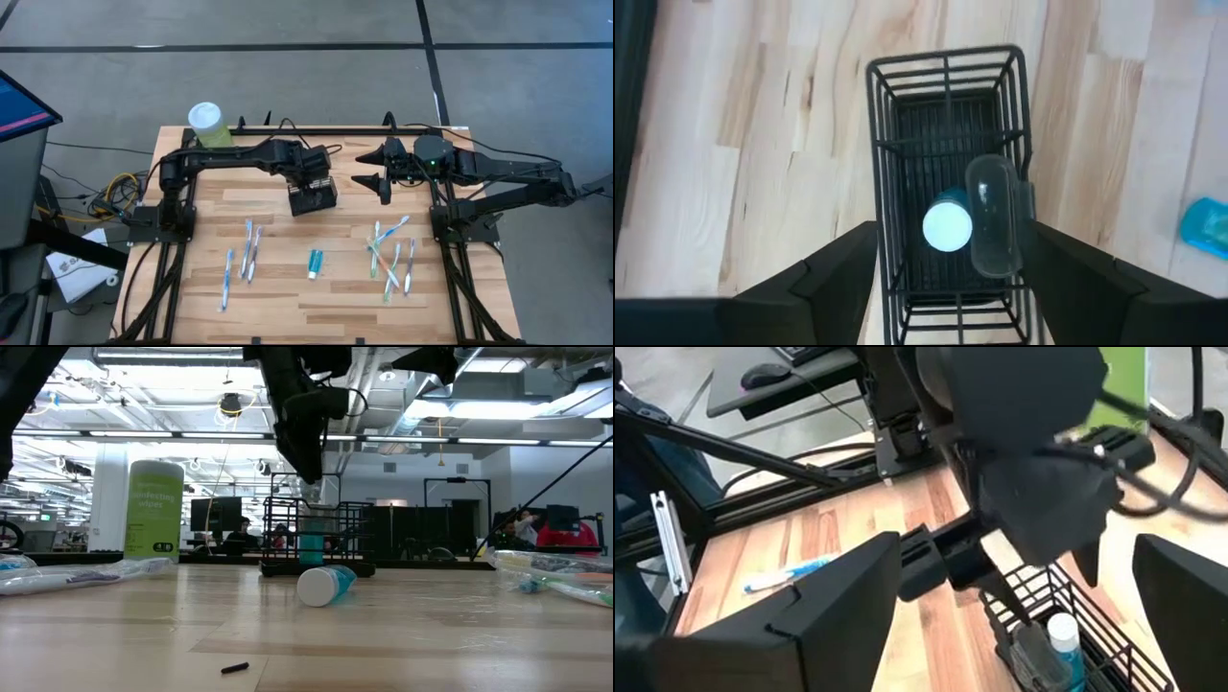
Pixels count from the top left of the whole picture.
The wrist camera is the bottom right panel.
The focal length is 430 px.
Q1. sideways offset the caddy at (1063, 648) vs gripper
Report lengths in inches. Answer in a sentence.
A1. The side-to-side move that centers the gripper on the caddy at (1063, 648) is 2.2 in right.

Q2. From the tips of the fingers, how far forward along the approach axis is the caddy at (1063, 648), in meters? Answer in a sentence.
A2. The caddy at (1063, 648) lies ahead of the gripper tips, along the gripper axis, by 0.166 m.

